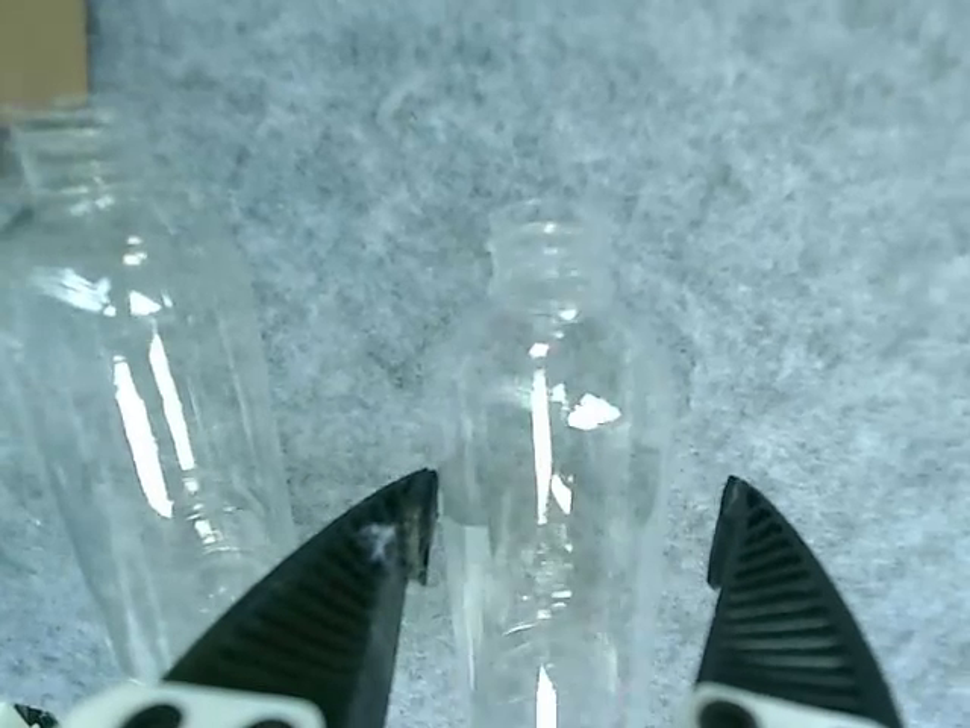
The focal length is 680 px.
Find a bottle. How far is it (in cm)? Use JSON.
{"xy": [561, 423], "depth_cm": 13.3}
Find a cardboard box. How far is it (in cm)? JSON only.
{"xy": [41, 31], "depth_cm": 10.2}
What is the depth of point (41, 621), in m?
0.198
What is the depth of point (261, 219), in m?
0.129
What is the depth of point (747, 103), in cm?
10.9
